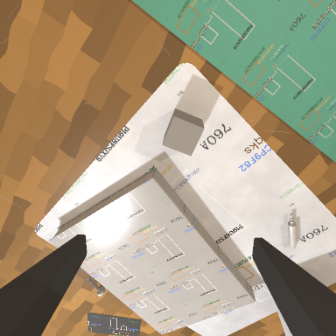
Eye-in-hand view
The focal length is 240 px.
Right or left: which way to slide the gripper toward the block at column 183, row 132?
right
Do the fingers need to come up or go down in the wrist cam's view to aim at the bolt at column 96, row 286?
down
whats the distance gripper tips -> the plug at column 292, row 232
In millimeters, please.
around 228 mm
Wrist camera view: which way, up or down, to aim the gripper at the card at column 113, row 324?
down
Say whether the card at column 113, row 324 is left of the gripper. True or false?
true
